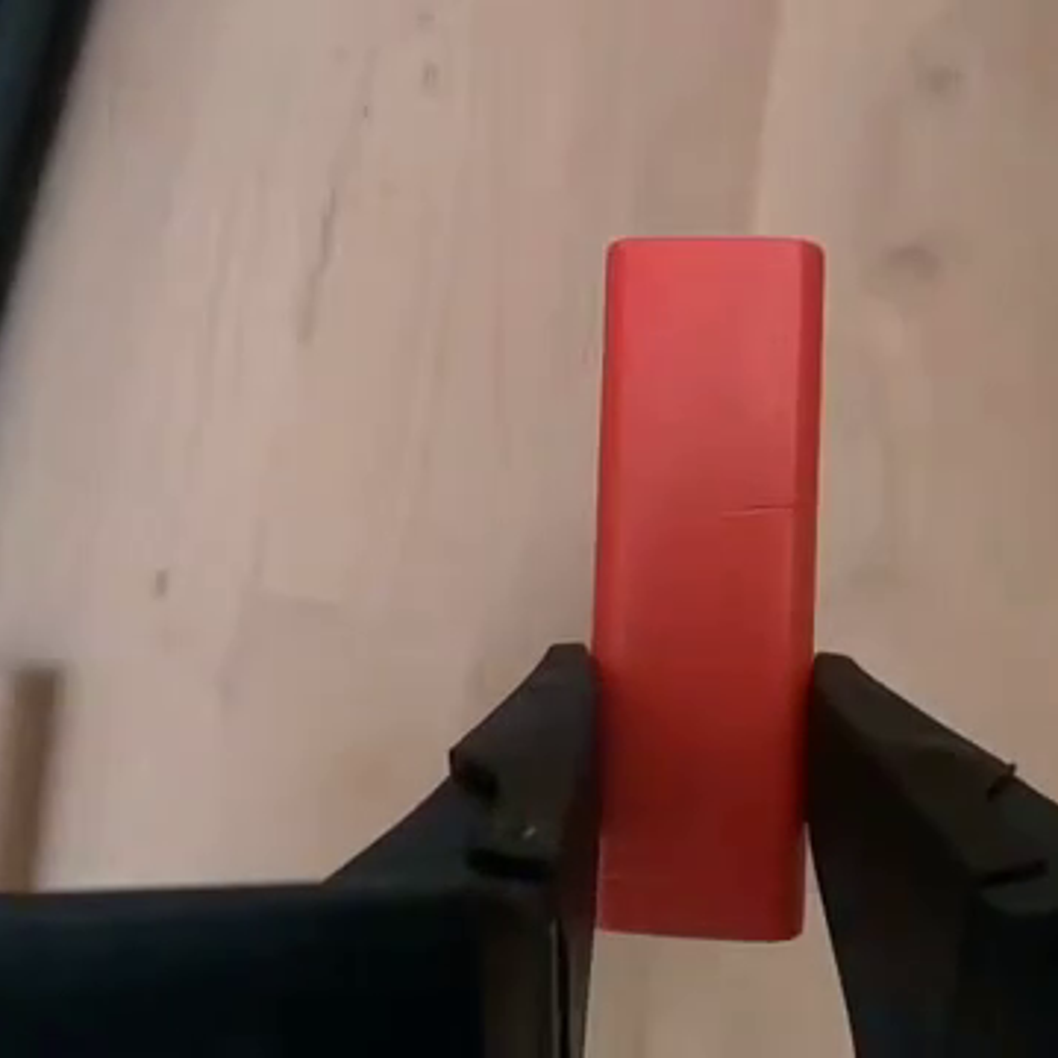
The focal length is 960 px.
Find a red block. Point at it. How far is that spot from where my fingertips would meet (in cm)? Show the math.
Where the fingertips would meet: at (722, 704), depth ≈ 11.0 cm
Red block: at (715, 298), depth ≈ 10.3 cm
Ahead = object depth - fingertip depth = 10.3 - 11.0 = -0.7 cm
Right of the fingertips ≈ -0.1 cm
Down from the fingertips ≈ -4.5 cm
Total distance = √(ahead² + right² + down²) = √((-0.7)² + (-0.1)² + (-4.5)²) = 4.6 cm
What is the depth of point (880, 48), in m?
0.232
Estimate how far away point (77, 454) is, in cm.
19.6
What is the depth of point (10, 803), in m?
0.178
